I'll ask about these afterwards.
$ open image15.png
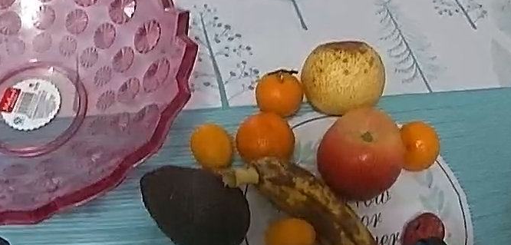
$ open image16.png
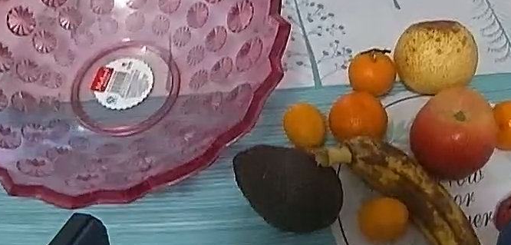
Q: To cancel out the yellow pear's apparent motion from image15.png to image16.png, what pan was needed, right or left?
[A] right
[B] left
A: A
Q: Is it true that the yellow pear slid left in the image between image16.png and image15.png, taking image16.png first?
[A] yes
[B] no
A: A
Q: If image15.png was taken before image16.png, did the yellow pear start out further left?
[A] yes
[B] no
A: A
